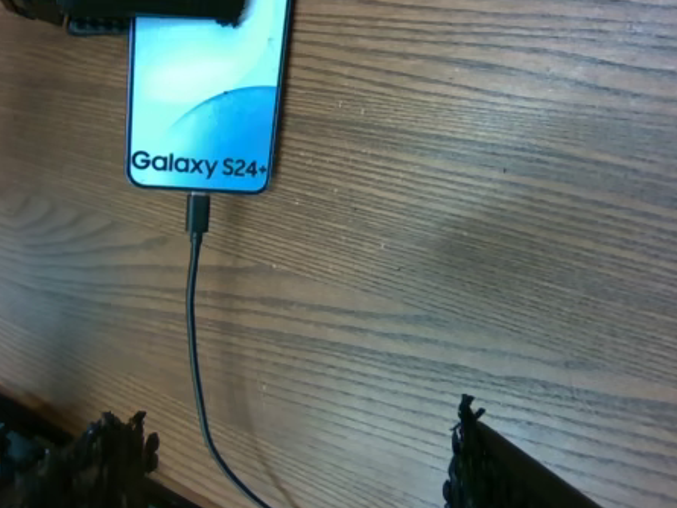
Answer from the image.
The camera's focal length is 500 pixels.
How far away from the fingertips is the phone? Answer: 0.226 meters
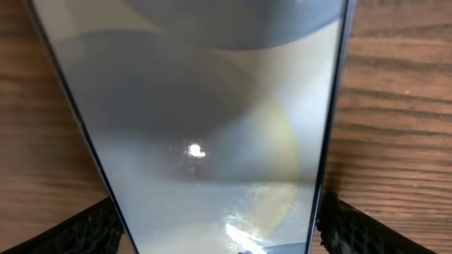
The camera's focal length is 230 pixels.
How far away from the fingertips is the phone? Answer: 0.057 meters
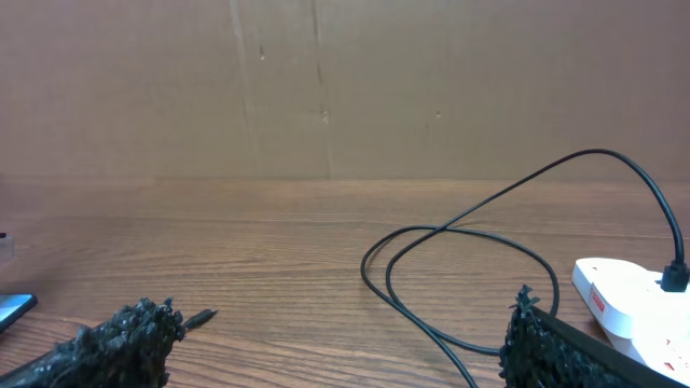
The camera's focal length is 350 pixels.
How far away from the fingertips is the power strip at pixel [640, 313]? Answer: 0.277 meters
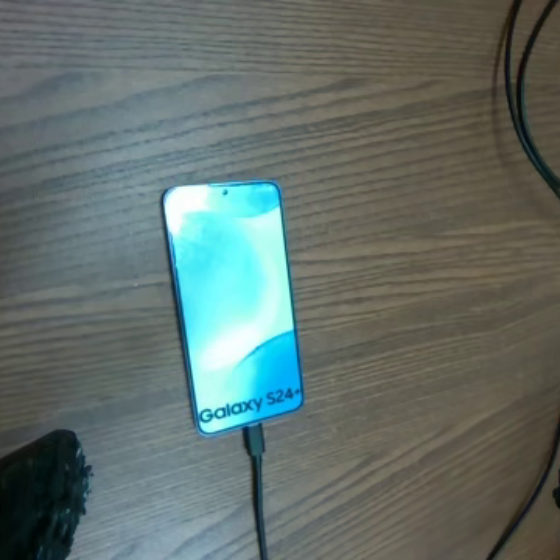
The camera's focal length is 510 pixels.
How far away from the fingertips is the phone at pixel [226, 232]? Answer: 0.241 meters
